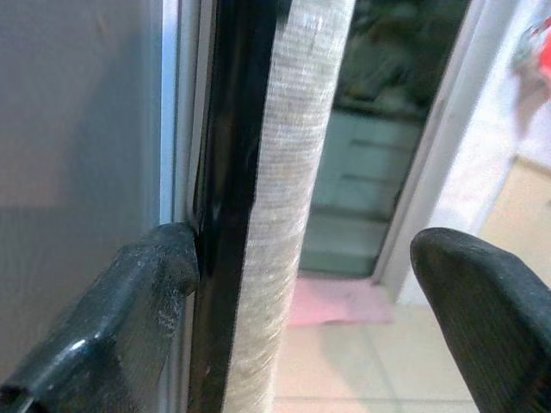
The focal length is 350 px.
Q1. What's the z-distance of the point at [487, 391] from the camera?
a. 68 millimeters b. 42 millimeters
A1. a

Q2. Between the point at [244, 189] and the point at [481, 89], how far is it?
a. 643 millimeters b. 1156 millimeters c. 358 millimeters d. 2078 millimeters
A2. b

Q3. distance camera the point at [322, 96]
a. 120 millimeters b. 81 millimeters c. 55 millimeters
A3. b

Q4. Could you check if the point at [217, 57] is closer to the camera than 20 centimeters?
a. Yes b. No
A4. a

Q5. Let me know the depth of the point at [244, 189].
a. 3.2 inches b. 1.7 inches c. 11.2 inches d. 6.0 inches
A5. a

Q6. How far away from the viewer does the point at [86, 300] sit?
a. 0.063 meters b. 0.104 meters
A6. a

